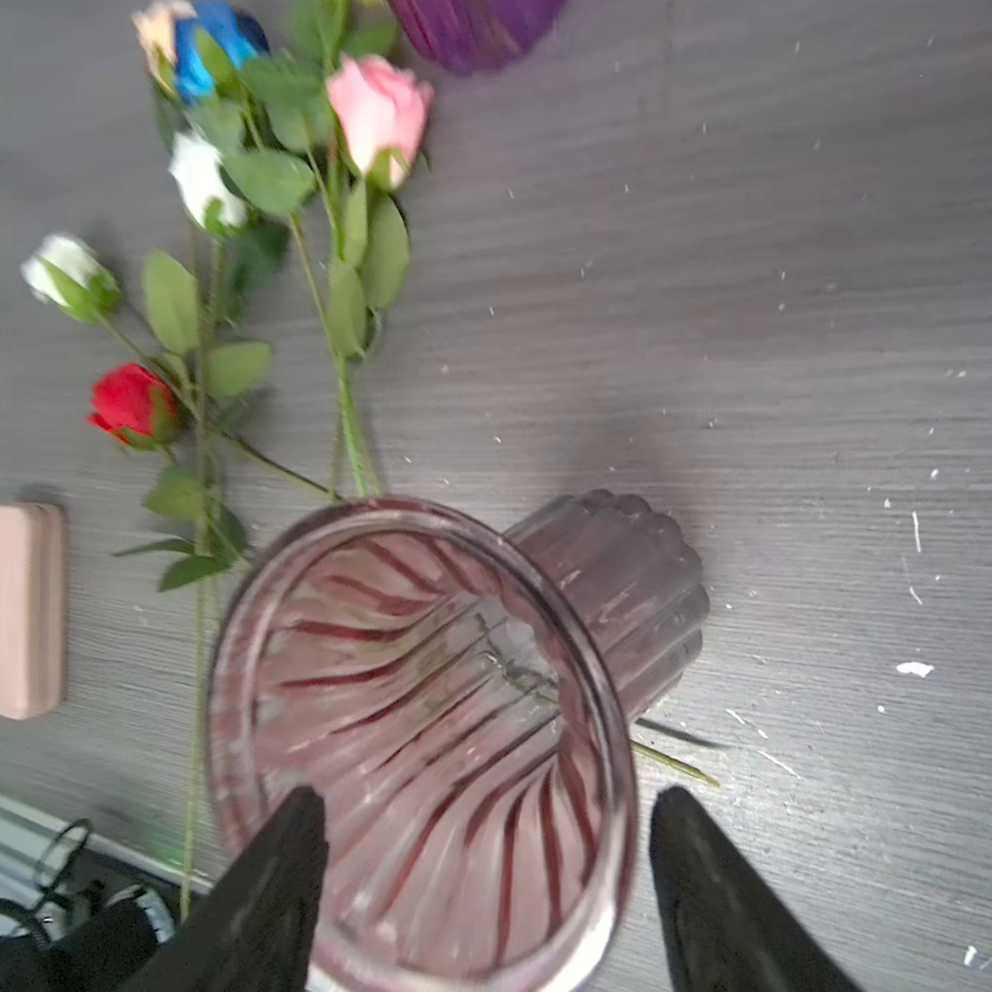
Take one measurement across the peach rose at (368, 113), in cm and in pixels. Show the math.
Actual size ~ 5.4 cm
Edge pixels: (330, 98), (422, 135)
Size in pixels = sqrt((422 - 330)**2 + (135 - 98)**2) = 99 px
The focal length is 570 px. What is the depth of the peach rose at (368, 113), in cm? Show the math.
Depth = focal length * actual size / size in pixels = 570 * 5.4 / 99 = 31.1 cm
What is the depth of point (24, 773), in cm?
50.8
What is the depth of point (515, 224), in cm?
32.9
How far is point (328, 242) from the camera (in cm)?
38.1
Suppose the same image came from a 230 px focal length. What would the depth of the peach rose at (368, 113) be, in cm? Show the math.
Depth = focal length * actual size / size in pixels = 230 * 5.4 / 99 = 12.5 cm
